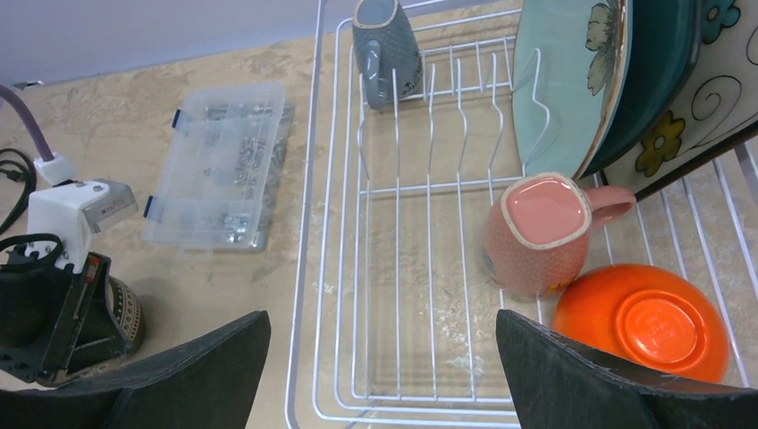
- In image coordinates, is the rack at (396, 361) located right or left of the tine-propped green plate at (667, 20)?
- Left.
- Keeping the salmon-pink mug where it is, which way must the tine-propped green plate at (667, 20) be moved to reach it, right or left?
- Left.
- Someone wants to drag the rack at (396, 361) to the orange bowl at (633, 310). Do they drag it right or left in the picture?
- Right.
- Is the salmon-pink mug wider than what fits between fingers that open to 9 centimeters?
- No.
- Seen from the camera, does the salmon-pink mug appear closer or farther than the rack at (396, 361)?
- Closer.
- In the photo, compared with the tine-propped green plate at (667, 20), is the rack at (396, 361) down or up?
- Down.
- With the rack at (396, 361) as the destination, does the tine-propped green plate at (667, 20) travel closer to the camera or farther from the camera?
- Farther.
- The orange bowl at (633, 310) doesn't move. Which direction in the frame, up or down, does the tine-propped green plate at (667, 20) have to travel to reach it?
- Down.
